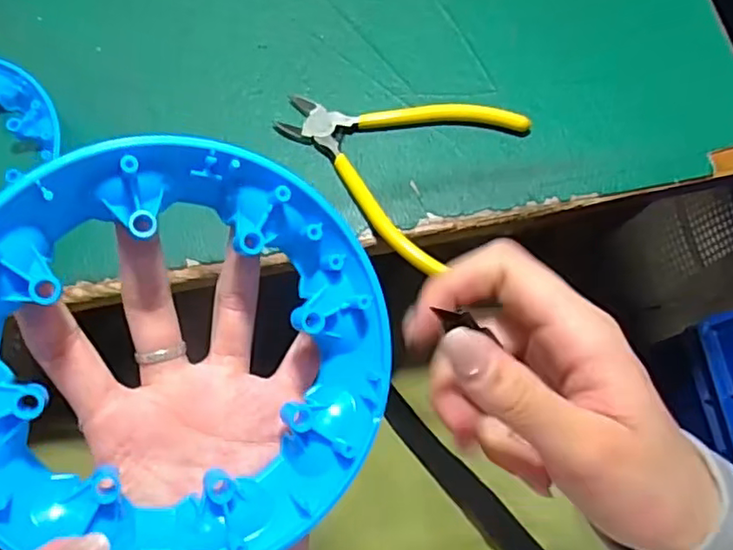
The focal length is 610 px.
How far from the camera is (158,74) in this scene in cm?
39.3

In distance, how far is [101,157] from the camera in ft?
0.589

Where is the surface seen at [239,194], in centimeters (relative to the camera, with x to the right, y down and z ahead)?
(-4.3, -2.7, 20.4)

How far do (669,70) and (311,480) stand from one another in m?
0.344

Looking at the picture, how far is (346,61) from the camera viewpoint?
39.6 centimetres

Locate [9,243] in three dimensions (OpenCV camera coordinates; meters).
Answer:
(-0.103, -0.009, 0.173)

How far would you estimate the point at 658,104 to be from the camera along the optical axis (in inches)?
15.30

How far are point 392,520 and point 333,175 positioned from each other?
282 mm

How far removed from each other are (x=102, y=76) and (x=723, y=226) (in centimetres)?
118.0

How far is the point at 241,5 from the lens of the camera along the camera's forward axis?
417 mm

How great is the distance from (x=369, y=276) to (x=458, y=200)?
170 mm

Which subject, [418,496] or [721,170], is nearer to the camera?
[721,170]

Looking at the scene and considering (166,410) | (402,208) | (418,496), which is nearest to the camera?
(166,410)

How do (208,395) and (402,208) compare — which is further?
(402,208)

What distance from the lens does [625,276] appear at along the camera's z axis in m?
1.127

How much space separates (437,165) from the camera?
1.227ft

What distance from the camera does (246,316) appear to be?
0.225 meters

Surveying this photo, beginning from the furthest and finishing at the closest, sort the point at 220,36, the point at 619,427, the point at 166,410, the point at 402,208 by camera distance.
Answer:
the point at 220,36 > the point at 402,208 > the point at 166,410 > the point at 619,427

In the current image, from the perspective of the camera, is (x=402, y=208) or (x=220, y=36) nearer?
(x=402, y=208)

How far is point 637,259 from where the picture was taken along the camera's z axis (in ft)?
3.670

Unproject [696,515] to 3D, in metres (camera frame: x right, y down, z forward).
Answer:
(0.103, 0.075, 0.196)

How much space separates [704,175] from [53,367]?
364 mm
